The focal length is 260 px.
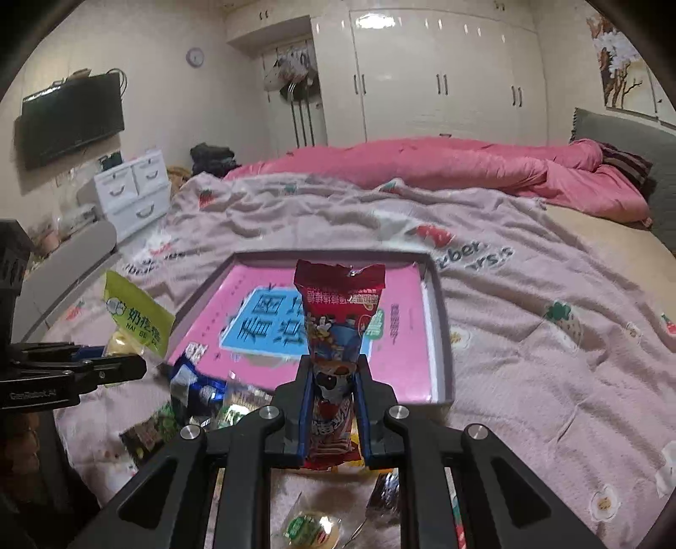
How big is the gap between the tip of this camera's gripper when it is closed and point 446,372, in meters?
0.117

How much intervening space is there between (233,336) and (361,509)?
225 millimetres

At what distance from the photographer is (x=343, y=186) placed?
64.7 cm

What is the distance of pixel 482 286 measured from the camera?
0.288 meters

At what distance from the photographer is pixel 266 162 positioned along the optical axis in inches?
38.24

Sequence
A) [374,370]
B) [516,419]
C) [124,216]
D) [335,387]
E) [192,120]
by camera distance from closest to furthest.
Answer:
[335,387], [516,419], [374,370], [124,216], [192,120]

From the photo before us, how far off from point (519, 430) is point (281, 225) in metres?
0.506

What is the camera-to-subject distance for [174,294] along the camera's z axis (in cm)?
36.0

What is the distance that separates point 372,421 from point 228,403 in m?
0.122

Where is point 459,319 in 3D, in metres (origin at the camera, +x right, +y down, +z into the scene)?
(0.140, 0.026, 0.267)

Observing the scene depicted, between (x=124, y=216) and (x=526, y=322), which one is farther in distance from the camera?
(x=124, y=216)

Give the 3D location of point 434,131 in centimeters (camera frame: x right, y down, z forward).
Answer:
(97.1, -158.7, 202.0)

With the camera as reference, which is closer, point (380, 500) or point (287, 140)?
point (380, 500)

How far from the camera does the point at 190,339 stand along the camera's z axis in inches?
11.06

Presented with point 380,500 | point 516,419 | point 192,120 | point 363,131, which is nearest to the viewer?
point 380,500

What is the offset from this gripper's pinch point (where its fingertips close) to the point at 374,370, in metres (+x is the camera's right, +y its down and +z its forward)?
(0.036, 0.033, 0.100)

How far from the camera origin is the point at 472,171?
63.1cm

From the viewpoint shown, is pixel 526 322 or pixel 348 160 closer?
pixel 526 322

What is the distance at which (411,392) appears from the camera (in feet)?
0.671

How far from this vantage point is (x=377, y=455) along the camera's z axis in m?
0.061

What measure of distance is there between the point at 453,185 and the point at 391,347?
61.3 centimetres

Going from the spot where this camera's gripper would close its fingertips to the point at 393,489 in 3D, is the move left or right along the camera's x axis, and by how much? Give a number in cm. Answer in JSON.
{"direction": "right", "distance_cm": 3.6}

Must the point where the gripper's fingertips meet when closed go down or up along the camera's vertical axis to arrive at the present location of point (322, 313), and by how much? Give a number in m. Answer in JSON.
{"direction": "up", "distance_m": 0.030}

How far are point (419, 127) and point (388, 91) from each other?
0.469 metres

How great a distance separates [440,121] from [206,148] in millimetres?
2160

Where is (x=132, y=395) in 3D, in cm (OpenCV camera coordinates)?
(-22.9, 11.3, 21.1)

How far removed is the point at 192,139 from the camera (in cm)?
174.1
